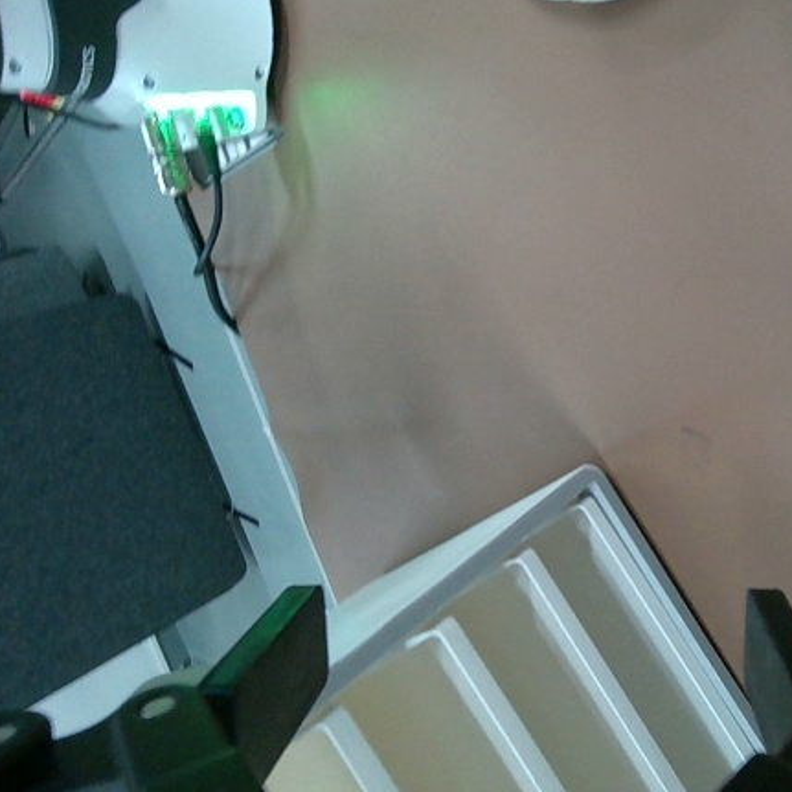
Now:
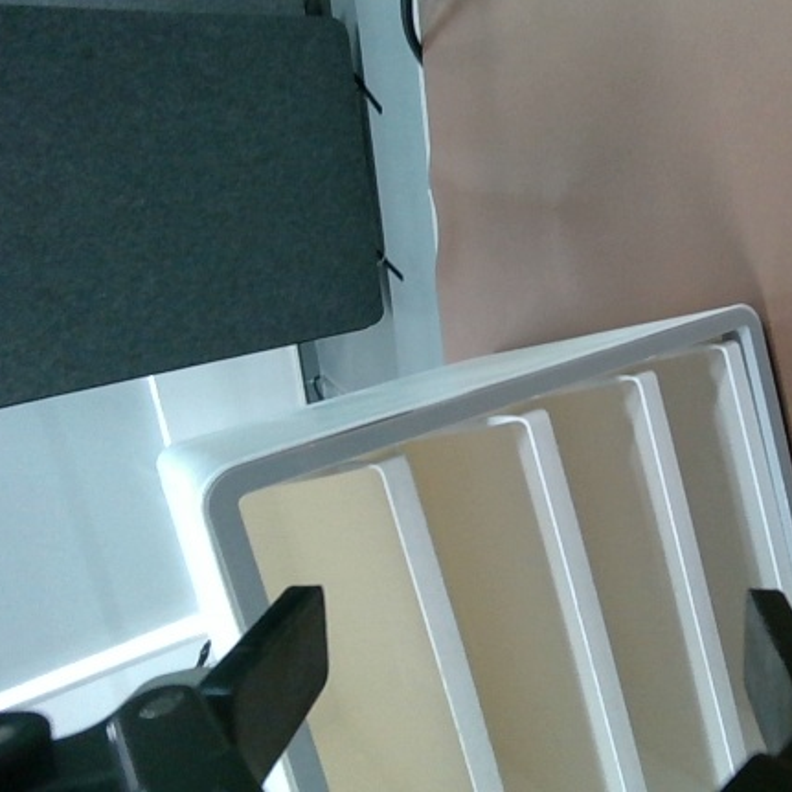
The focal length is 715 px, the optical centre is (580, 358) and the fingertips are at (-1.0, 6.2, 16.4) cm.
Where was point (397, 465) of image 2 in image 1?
[339, 718]
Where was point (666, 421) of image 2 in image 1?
[555, 585]
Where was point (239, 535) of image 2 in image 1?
out of view
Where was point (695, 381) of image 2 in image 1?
[568, 542]
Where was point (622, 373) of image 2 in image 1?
[506, 559]
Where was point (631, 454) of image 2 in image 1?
[536, 625]
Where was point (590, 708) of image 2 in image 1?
out of view
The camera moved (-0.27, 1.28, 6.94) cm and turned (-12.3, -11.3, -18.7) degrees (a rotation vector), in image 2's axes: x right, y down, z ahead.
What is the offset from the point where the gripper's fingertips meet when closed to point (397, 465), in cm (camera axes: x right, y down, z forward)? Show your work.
Same point in image 1: (339, 718)
Lens distortion: small, but the shift is too small to rely on once the turn is undone
Depth ~ 28.6 cm
Right of the camera = (x - centre x) * depth / focal length = (397 - 580) * 28.6 / 715 = -7.3 cm
Down from the camera = (y - centre y) * depth / focal length = (465 - 358) * 28.6 / 715 = 4.3 cm
From the fingertips = (right, down, depth) - fingertips = (-7.3, 4.3, 28.6) - (-1.0, 6.2, 16.4) = (-6.3, -1.9, 12.2) cm
Between the fingers? no
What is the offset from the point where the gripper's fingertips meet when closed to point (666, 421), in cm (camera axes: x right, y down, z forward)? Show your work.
Same point in image 1: (555, 585)
Lens distortion: small
Without the rotation = (555, 585) rotated by (12.3, 11.3, 18.7) degrees = (648, 431)
Shift in x = 648 - 666 = -18 px
Pixels from centre = 648 - 580 = 68 px
Depth = (focal length * move right - pixels from centre * move ahead) / shift = (715 * (-0.27) - 68 * 6.94) / (-18) = (-193.05 - 471.92) / (-18) = -664.97 / (-18) = 36.9 cm
Right of the camera = (x - centre x) * depth / focal length = (666 - 580) * 36.9 / 715 = 4.4 cm
Down from the camera = (y - centre y) * depth / focal length = (421 - 358) * 36.9 / 715 = 3.3 cm
From the fingertips = (right, down, depth) - fingertips = (4.4, 3.3, 36.9) - (-1.0, 6.2, 16.4) = (5.4, -2.9, 20.5) cm
Between the fingers? no
